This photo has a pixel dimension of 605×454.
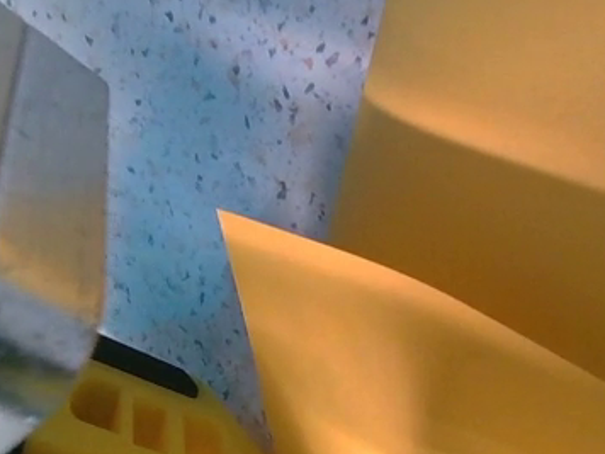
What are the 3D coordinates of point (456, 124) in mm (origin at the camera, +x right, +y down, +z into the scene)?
(24, -16, 102)

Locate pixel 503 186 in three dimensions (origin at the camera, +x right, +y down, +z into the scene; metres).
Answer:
(0.030, -0.006, 0.098)

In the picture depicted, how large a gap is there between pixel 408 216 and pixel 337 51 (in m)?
0.031

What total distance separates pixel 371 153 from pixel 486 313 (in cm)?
3.3

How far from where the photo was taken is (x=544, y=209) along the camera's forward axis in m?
0.094

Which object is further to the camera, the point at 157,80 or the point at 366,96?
the point at 157,80

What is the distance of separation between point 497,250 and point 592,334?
1.9 centimetres

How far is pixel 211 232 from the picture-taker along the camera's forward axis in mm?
144

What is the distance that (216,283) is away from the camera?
0.145 meters

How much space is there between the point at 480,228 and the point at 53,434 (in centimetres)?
7.3

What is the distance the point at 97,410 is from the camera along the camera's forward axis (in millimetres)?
119

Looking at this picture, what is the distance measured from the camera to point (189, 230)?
149mm

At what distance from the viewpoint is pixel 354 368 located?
11.8 cm

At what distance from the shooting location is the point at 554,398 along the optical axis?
0.311 feet

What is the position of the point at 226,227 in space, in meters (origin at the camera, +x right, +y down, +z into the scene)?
(-0.015, 0.000, 0.138)

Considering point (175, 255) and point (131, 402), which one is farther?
point (175, 255)

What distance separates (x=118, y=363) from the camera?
125 mm

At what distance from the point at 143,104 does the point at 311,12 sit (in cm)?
5.2

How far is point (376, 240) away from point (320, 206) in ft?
0.045

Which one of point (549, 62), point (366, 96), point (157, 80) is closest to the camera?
point (549, 62)

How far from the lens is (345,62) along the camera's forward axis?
0.115 m

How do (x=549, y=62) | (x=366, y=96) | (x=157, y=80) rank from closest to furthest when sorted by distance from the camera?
(x=549, y=62), (x=366, y=96), (x=157, y=80)
